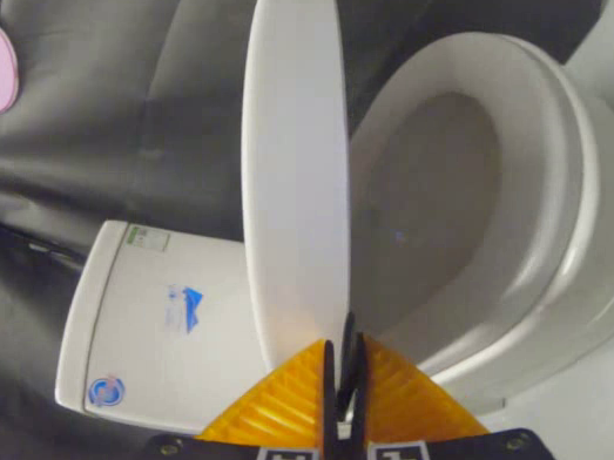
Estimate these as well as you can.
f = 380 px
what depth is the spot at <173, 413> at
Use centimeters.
I'd say 43.0 centimeters.
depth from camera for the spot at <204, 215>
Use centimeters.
That's 94.5 centimeters.
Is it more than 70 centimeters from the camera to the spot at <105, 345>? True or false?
False.
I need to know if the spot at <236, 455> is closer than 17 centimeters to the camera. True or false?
True.
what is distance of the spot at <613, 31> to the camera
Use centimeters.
Estimated at 42.2 centimeters.
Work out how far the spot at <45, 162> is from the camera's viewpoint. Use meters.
The spot at <45, 162> sits about 0.736 meters away.
